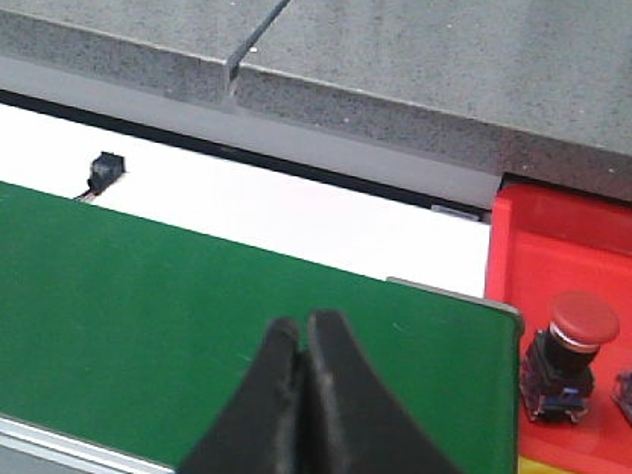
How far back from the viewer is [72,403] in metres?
0.348

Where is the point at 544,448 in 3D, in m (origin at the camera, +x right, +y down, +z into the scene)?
(0.120, 0.110, 0.409)

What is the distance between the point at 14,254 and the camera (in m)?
0.414

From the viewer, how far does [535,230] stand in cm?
59.7

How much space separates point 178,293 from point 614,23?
551 millimetres

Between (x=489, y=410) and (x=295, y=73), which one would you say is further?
(x=295, y=73)

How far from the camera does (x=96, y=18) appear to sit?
23.46 inches

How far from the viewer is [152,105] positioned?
2.042ft

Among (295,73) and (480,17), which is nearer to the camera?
(295,73)

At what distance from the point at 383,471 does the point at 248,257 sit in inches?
14.21

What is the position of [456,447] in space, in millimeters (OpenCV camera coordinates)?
(64, 95, 354)

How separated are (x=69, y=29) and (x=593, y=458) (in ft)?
1.570

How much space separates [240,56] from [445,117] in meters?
0.169

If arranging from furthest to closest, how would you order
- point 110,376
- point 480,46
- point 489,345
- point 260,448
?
point 480,46
point 489,345
point 110,376
point 260,448

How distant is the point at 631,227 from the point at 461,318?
22.9 centimetres

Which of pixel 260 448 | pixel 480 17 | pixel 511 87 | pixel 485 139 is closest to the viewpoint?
pixel 260 448

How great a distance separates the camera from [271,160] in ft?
2.066

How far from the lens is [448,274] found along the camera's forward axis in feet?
1.817

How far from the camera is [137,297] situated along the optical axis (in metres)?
0.400

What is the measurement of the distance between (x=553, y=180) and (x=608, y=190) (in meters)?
0.039

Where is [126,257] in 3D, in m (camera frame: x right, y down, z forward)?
(-0.107, 0.011, 0.422)

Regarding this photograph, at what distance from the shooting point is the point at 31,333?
0.374 m

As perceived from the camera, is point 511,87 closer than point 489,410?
No
